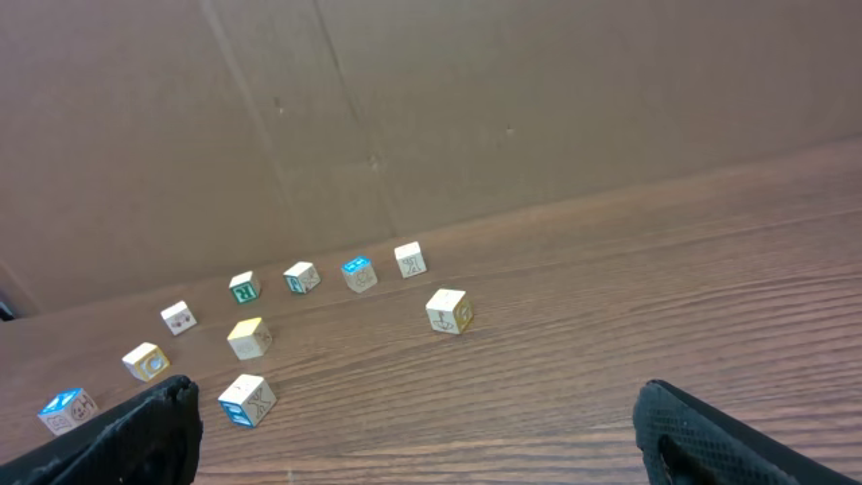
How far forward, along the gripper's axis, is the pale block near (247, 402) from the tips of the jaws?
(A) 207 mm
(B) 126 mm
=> A
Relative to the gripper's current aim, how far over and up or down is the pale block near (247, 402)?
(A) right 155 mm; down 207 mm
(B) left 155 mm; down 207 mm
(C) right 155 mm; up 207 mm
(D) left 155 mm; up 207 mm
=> B
